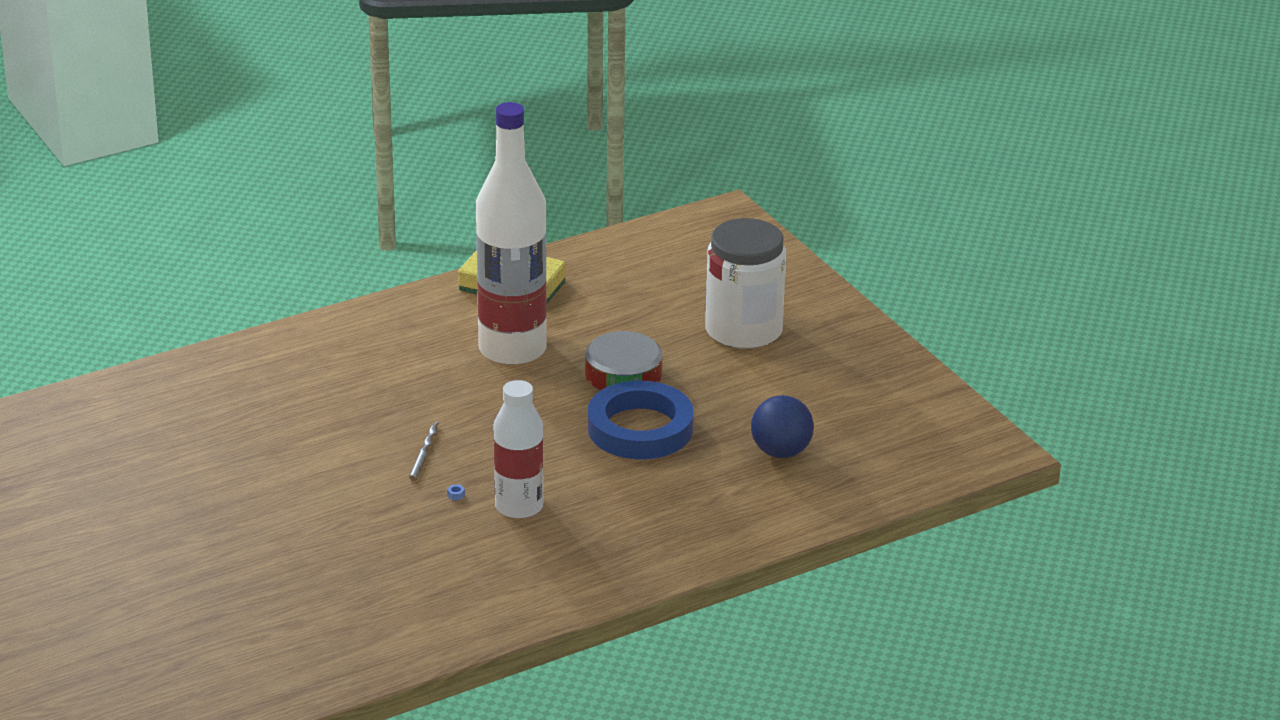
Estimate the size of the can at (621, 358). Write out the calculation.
Real size ≈ 8.4 cm
Edges: (585, 364), (661, 353)
Apparent size = √((661 - 585)² + (364 - 353)²) = 77 px
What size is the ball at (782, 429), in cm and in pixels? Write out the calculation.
Real size ≈ 6.5 cm
Edges: (782, 395), (782, 457)
Apparent size = 457 - 395 = 62 px
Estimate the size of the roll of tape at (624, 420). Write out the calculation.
Real size ≈ 11.1 cm
Edges: (588, 420), (692, 420)
Apparent size = 692 - 588 = 104 px
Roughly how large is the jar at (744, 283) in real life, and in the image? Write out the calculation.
Real size ≈ 14.5 cm
Edges: (743, 348), (747, 218)
Apparent size = √((747 - 743)² + (348 - 218)²) = 130 px
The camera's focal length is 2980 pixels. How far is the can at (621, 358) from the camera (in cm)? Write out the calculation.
Distance from the camera = focal length · real size / apparent size = 2980 · 8.4 / 77 = 325.1 cm
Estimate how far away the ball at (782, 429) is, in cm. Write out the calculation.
Distance from the camera = focal length · real size / apparent size = 2980 · 6.5 / 62 = 312.4 cm
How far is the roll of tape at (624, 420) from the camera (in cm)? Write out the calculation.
Distance from the camera = focal length · real size / apparent size = 2980 · 11.1 / 104 = 318.1 cm
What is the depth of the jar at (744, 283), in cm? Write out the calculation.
Distance from the camera = focal length · real size / apparent size = 2980 · 14.5 / 130 = 332.4 cm
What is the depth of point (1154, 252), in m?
4.99
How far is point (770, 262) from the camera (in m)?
3.28
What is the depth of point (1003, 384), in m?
4.65
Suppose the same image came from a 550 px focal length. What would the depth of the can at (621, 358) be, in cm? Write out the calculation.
Distance from the camera = focal length · real size / apparent size = 550 · 8.4 / 77 = 60.0 cm
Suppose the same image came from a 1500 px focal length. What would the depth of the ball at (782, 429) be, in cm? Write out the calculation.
Distance from the camera = focal length · real size / apparent size = 1500 · 6.5 / 62 = 157.3 cm
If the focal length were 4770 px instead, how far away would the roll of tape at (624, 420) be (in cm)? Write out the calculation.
Distance from the camera = focal length · real size / apparent size = 4770 · 11.1 / 104 = 509.1 cm
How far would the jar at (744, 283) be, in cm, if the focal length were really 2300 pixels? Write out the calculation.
Distance from the camera = focal length · real size / apparent size = 2300 · 14.5 / 130 = 256.5 cm
